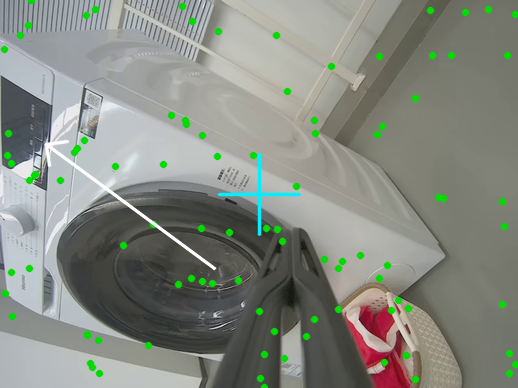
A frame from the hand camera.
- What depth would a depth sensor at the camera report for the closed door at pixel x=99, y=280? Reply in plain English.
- That's 21.6 inches.
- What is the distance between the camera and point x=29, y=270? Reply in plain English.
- About 23.4 inches from the camera.
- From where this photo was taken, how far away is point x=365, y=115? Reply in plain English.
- It's about 47.2 inches away.
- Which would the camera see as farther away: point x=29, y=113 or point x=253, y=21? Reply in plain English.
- Point x=253, y=21 is the farther one.
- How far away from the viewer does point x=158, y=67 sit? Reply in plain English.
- That's 24.1 inches.
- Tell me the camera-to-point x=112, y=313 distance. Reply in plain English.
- Approximately 23.6 inches.
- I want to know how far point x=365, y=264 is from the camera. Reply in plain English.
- About 20.8 inches.
